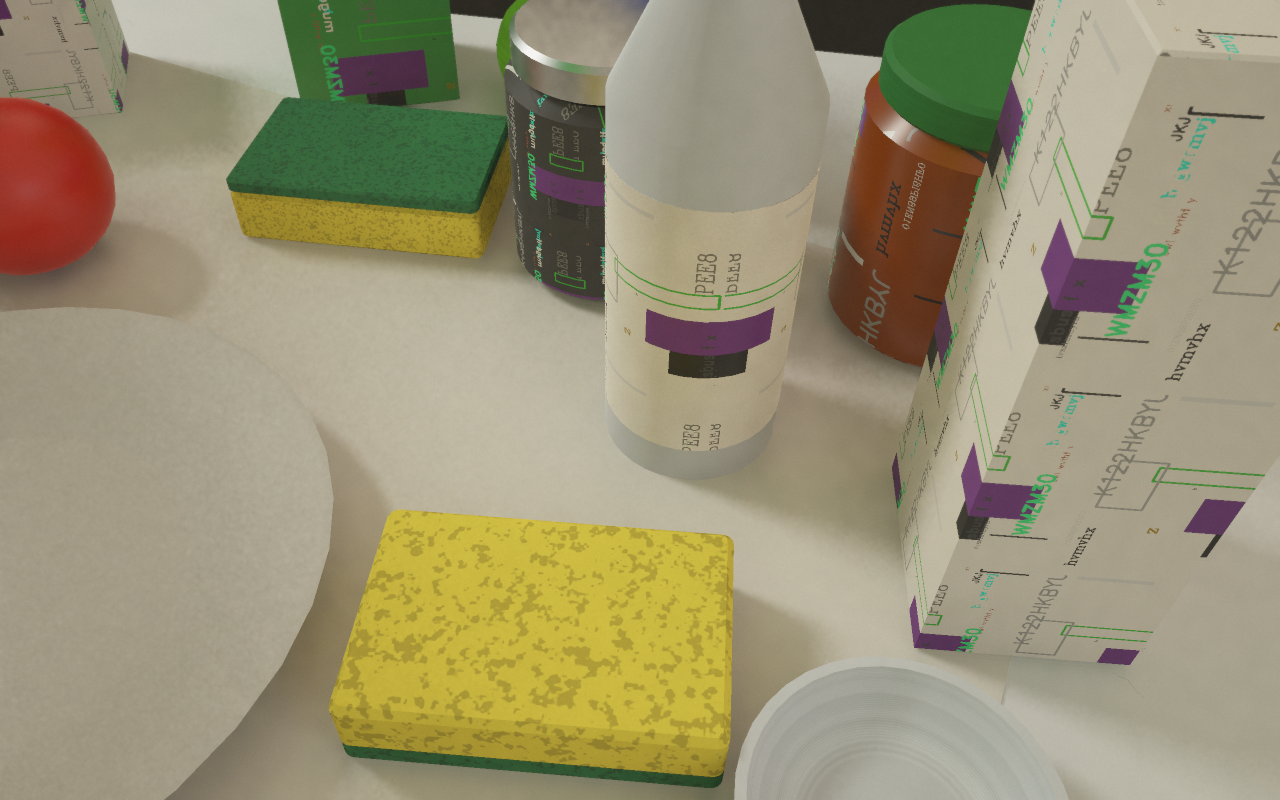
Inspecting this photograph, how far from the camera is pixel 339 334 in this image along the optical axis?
0.399 metres

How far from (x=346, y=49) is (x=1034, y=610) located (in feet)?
1.283

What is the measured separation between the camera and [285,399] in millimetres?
345

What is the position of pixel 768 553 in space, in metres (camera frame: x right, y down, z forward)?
(0.041, 0.049, 0.332)

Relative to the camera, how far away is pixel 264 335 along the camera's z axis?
39.8 centimetres

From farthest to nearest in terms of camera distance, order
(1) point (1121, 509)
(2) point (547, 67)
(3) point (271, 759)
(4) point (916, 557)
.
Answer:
(2) point (547, 67) > (4) point (916, 557) > (3) point (271, 759) > (1) point (1121, 509)

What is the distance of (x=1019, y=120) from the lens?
24.4cm

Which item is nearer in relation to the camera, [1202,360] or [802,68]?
[1202,360]

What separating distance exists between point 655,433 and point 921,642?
0.344ft

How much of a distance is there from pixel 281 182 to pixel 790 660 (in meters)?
0.276

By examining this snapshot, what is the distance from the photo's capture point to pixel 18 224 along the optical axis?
0.381 m

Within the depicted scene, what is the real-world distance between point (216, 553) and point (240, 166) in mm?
183

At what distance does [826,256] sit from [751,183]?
0.180m

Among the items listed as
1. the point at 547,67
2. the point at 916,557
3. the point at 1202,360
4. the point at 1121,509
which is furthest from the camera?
the point at 547,67

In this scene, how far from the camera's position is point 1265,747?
290 mm

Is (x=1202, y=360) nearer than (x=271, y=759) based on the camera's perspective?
Yes

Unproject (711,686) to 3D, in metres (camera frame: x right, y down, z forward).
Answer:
(0.019, 0.075, 0.270)

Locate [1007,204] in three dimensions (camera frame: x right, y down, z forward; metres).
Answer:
(0.089, -0.047, 0.249)

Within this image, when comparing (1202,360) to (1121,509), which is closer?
(1202,360)

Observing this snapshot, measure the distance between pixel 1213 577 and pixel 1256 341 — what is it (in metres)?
0.146

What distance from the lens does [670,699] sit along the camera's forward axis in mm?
267

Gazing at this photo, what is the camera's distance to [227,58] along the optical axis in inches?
21.57

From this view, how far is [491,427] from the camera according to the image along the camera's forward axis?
1.204 feet
